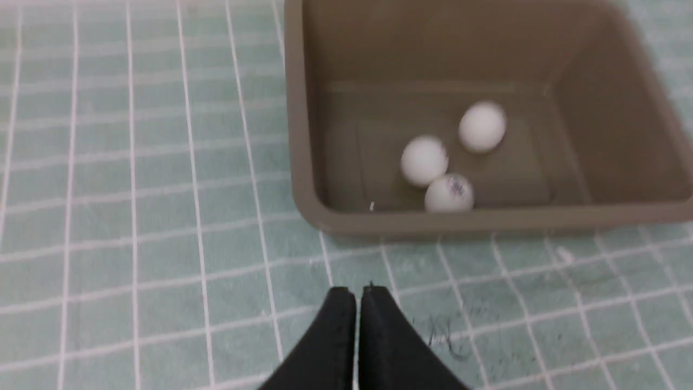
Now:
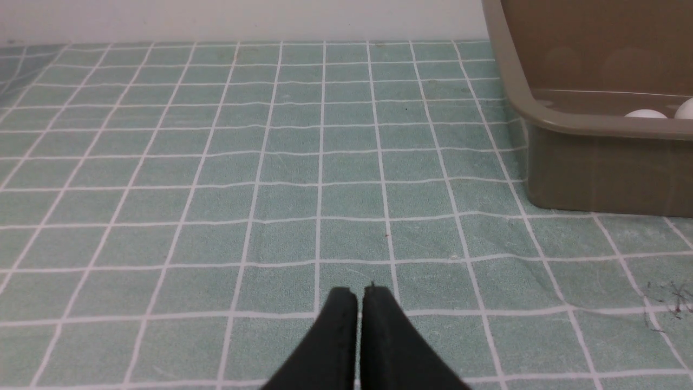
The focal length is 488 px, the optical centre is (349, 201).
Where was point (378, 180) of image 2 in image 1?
[194, 226]
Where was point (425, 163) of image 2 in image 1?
[241, 200]
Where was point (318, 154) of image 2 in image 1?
[130, 198]
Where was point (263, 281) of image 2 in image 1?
[86, 372]
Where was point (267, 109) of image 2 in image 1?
[68, 133]
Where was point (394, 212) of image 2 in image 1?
[210, 267]
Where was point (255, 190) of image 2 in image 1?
[65, 259]
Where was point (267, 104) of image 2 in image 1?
[68, 125]
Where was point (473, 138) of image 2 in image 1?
[288, 161]
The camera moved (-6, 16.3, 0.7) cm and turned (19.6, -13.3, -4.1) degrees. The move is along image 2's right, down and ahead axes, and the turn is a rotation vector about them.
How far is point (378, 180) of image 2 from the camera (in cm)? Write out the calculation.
In image 1: (194, 226)
Lens distortion: small
Without the rotation = (194, 226) rotated by (-19.6, 13.3, 4.1) degrees = (299, 391)
Shift in y = 391 - 180 = 211 px
Pixels from centre = 391 - 201 = 190 px
Depth = (focal length · move down - pixels from centre · move ahead) / shift = (488 · 16.3 - 190 · 0.7) / 211 = (7954.4 - 133) / 211 = 7821.4 / 211 = 37.1 cm
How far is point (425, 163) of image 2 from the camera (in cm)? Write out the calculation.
In image 1: (241, 200)
Lens distortion: small
Without the rotation = (241, 200) rotated by (-19.6, 13.3, 4.1) degrees = (348, 368)
Shift in y = 368 - 163 = 205 px
Pixels from centre = 368 - 201 = 167 px
Depth = (focal length · move down - pixels from centre · move ahead) / shift = (488 · 16.3 - 167 · 0.7) / 205 = (7954.4 - 116.9) / 205 = 7837.5 / 205 = 38.2 cm
